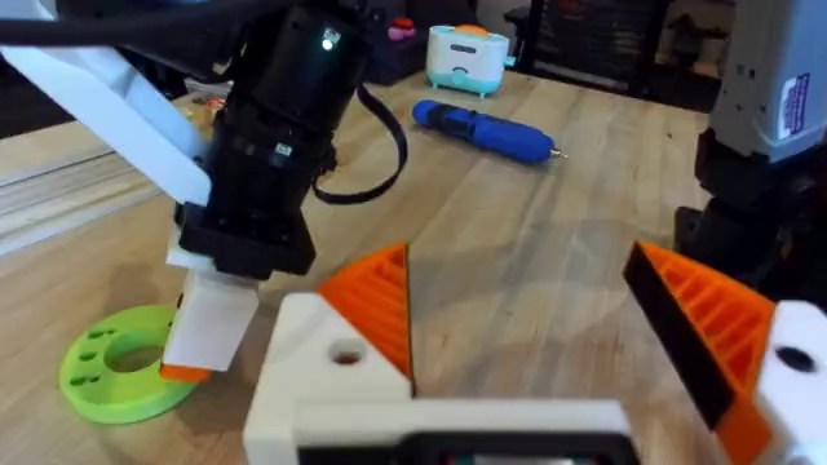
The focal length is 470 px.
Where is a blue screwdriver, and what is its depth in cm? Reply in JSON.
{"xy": [518, 141], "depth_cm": 60.4}
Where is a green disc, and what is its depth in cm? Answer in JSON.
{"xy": [116, 389], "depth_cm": 29.2}
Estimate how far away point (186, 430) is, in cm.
29.4
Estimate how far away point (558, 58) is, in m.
1.828
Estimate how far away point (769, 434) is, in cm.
9.9
